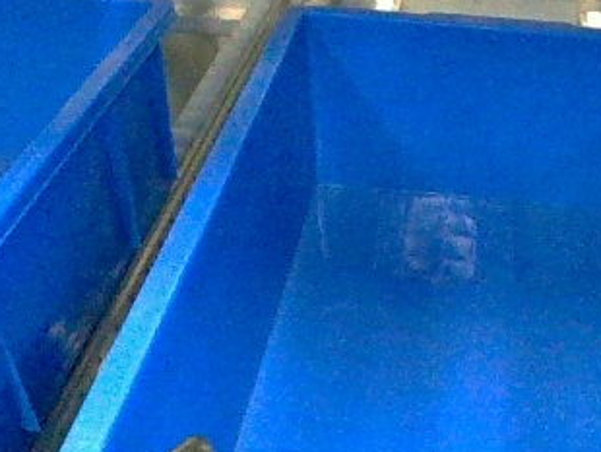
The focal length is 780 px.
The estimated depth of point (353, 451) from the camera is 50.6 cm.
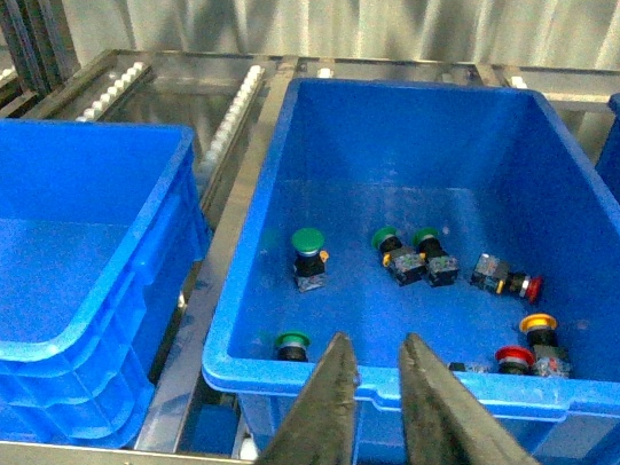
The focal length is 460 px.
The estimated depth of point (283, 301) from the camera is 53.4 cm.
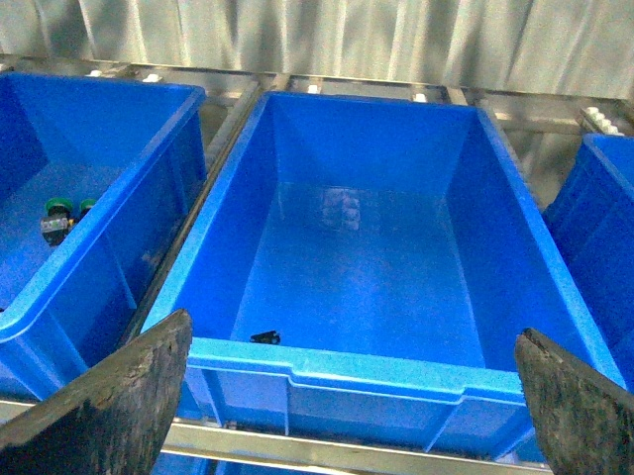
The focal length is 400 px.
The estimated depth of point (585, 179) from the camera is 55.5 cm.
